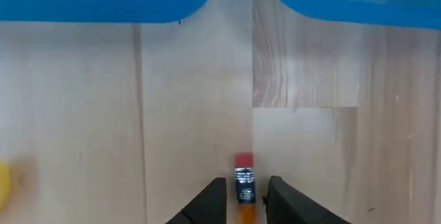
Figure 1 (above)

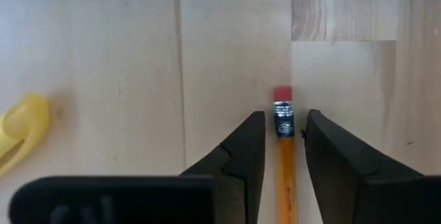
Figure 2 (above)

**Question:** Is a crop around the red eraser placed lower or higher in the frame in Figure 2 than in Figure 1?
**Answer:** Higher

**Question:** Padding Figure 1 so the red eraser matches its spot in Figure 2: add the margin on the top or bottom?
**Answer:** Bottom

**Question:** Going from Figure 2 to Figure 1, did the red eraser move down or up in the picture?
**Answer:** Down

